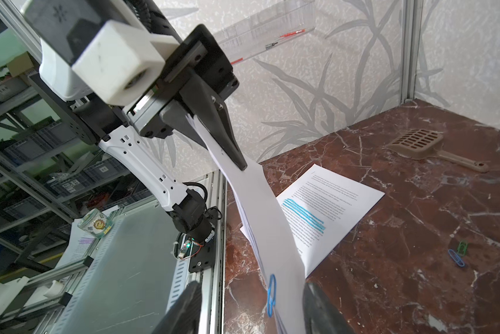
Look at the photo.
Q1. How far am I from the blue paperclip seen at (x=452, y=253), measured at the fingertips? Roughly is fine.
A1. 16 inches

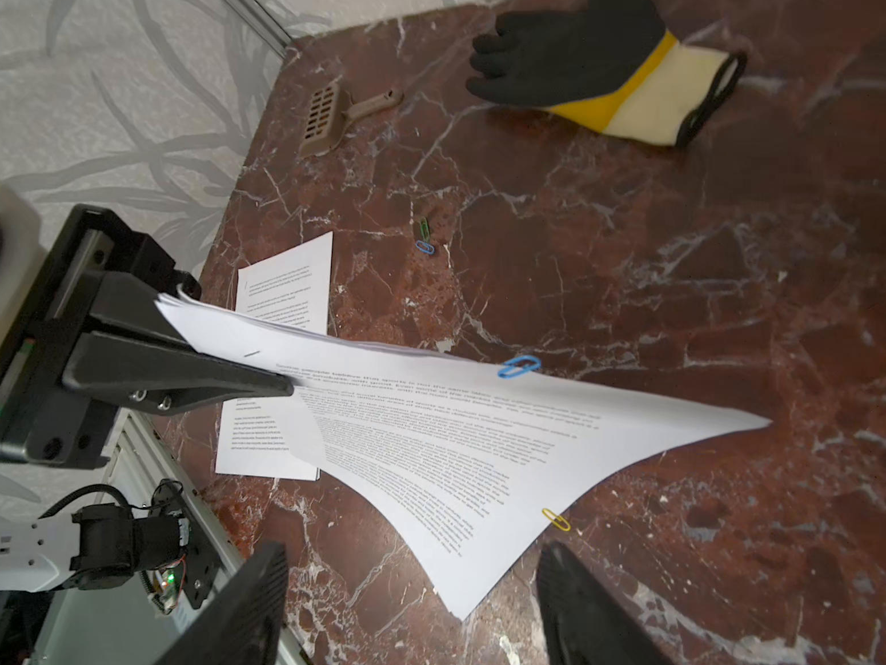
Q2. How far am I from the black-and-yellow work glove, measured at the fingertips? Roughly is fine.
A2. 15 inches

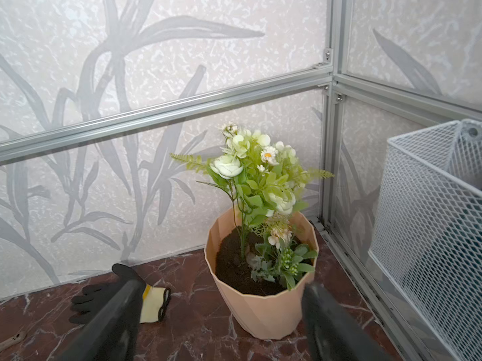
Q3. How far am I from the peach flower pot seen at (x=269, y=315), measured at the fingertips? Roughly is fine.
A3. 13 inches

